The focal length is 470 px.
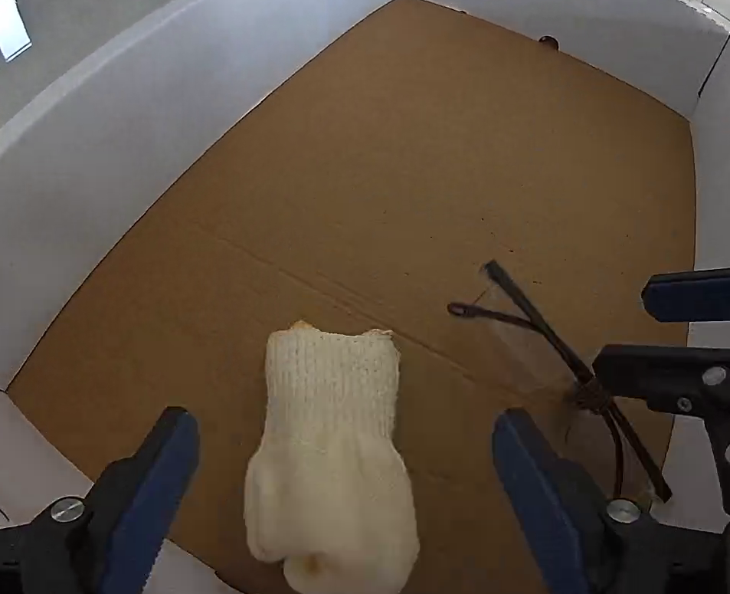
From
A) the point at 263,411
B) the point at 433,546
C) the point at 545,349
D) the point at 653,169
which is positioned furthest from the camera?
the point at 653,169

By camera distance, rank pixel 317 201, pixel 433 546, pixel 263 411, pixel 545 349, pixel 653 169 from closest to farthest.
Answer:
pixel 433 546, pixel 263 411, pixel 545 349, pixel 317 201, pixel 653 169

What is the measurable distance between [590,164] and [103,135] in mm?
281

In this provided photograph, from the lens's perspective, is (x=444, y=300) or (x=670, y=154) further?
(x=670, y=154)

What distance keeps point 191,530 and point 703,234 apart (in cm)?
32.3

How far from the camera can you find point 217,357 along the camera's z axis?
0.647 feet

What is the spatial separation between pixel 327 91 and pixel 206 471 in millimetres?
238

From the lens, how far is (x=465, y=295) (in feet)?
0.722

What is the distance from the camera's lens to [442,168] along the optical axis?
26.0cm

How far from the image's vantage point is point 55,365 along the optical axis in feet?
0.617

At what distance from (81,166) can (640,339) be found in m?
0.283

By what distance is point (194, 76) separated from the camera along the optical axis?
0.709ft

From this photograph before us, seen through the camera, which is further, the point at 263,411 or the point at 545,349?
the point at 545,349

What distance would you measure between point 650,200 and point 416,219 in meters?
0.164

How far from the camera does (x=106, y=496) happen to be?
73 mm

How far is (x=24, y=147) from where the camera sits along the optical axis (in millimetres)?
146

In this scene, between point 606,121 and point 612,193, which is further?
point 606,121

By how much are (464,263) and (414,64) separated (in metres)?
0.172

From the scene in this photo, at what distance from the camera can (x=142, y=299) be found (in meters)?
0.208

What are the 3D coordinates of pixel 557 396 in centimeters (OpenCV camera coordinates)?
(8.7, 4.5, 19.8)

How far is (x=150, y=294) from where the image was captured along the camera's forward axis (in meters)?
0.210

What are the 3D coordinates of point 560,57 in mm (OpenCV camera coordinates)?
(167, -200, 338)

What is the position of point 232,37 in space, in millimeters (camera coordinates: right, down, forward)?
(-72, -144, 227)
